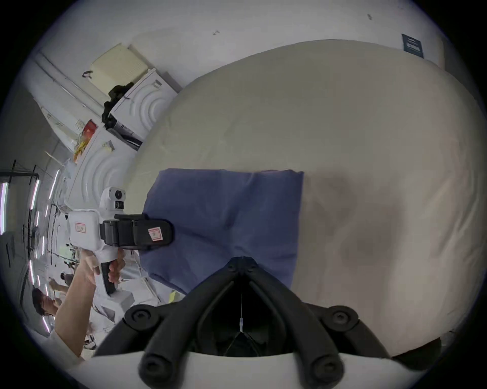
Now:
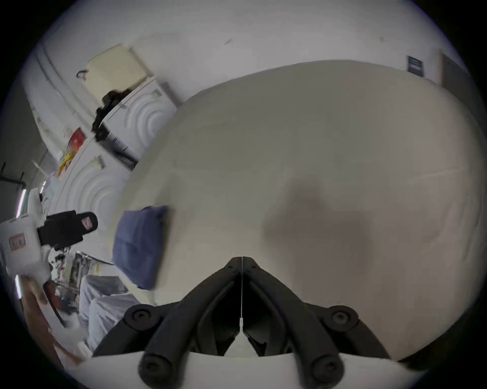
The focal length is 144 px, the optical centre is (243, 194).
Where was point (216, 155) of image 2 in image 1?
[186, 134]
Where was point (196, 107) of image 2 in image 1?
[188, 94]
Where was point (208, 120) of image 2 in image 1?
[191, 107]
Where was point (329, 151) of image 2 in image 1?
[253, 122]
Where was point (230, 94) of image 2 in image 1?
[214, 82]
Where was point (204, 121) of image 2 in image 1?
[188, 107]
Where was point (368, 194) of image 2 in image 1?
[270, 152]
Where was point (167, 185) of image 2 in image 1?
[155, 159]
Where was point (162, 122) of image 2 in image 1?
[164, 108]
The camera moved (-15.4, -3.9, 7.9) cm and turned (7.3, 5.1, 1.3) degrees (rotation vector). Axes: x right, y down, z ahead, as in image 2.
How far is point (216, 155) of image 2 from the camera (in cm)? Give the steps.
Same point in image 1: (186, 134)
Lens distortion: too large to triangulate
Estimated depth ≈ 32.6 cm
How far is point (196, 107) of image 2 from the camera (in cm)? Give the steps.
Same point in image 1: (188, 94)
Lens distortion: too large to triangulate
Estimated depth ≈ 62.6 cm
